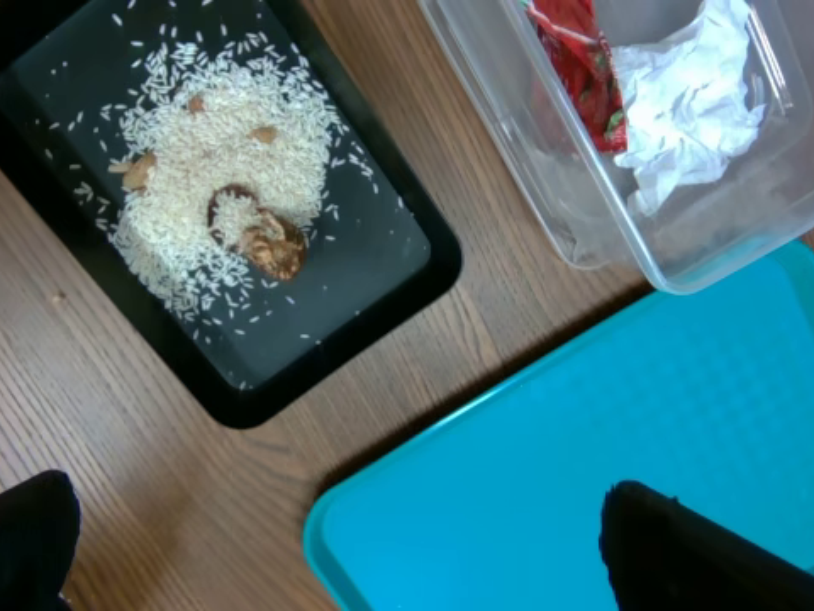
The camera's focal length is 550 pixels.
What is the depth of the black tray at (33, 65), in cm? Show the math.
Physical size: about 19.9 cm
Edge pixels: (79, 261), (330, 53)
Size in the image = sqrt((330 - 79)^2 + (261 - 53)^2) = 326 px
Depth = focal length * physical size / size in the image = 550 * 19.9 / 326 = 33.6 cm
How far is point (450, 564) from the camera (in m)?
0.419
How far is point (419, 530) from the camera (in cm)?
41.0
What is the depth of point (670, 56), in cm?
32.4
